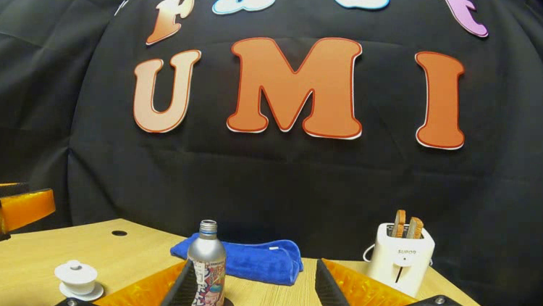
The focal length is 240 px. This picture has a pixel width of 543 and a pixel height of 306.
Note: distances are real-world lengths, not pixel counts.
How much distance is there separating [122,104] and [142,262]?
650 millimetres

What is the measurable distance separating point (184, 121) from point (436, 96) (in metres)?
0.724

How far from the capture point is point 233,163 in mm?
634

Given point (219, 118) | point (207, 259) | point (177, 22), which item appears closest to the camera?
point (207, 259)

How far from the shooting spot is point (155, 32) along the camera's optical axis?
0.770 m

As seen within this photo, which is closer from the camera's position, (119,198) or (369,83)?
(369,83)

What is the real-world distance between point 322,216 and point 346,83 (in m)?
0.395

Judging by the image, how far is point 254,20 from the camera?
2.117ft

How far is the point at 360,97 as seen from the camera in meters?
0.539

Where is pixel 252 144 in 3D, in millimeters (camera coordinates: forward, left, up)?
(618, 50, 25)

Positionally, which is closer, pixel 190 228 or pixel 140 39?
pixel 190 228

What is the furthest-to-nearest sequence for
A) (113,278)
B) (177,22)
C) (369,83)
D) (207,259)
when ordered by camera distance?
1. (177,22)
2. (369,83)
3. (113,278)
4. (207,259)

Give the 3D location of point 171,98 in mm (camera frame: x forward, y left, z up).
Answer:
(694, 323, 207)

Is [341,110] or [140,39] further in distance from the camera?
[140,39]

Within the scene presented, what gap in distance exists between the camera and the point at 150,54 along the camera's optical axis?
2.451ft

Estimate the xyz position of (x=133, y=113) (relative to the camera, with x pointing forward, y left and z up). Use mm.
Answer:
(730, 495, 170)

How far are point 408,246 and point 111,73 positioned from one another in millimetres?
1198

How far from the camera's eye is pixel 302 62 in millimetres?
579

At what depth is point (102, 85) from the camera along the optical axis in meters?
0.787

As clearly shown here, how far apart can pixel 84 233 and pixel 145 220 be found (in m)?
0.243

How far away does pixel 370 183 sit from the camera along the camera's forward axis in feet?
1.767

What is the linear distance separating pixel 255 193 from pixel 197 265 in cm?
35.1

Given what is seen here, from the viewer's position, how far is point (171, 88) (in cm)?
69.7
